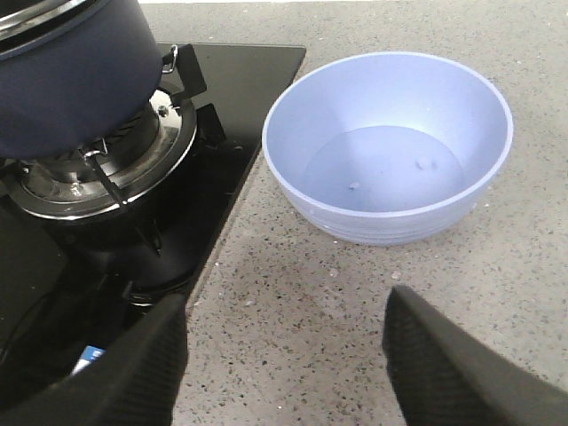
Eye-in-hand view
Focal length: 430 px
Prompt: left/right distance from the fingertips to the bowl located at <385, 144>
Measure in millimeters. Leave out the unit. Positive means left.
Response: -79

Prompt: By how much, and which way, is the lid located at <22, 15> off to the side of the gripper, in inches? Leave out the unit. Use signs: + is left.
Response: +5.8

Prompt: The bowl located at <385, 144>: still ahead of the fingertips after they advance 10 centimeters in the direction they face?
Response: yes

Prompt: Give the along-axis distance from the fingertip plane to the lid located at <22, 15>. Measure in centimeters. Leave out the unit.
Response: 17.1

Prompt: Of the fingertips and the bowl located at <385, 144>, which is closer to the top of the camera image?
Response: the bowl located at <385, 144>

